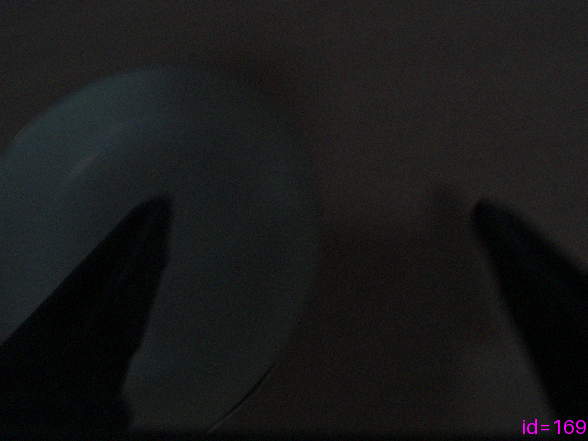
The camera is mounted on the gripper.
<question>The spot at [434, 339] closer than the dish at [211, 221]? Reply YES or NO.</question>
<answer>YES</answer>
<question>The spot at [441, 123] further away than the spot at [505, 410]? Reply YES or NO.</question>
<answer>YES</answer>
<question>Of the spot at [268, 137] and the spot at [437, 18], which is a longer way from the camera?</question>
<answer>It's the spot at [437, 18].</answer>
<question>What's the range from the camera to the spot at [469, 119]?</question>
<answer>Roughly 167 mm from the viewpoint.</answer>
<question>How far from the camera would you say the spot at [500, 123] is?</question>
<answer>About 164 mm.</answer>
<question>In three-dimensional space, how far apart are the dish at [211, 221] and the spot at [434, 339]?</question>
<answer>Approximately 98 mm.</answer>
